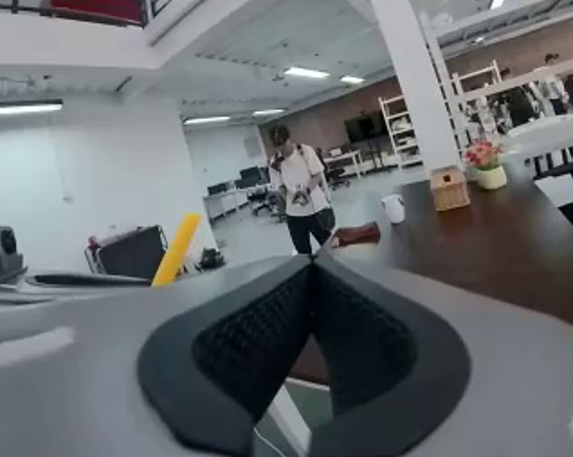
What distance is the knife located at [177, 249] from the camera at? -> Roughly 0.19 metres.
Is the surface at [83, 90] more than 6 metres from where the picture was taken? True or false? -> false
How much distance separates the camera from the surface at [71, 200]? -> The camera is 2.79 metres from the surface at [71, 200].
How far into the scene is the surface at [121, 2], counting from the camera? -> It's roughly 2.13 metres from the lens.
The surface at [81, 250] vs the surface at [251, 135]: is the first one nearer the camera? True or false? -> true
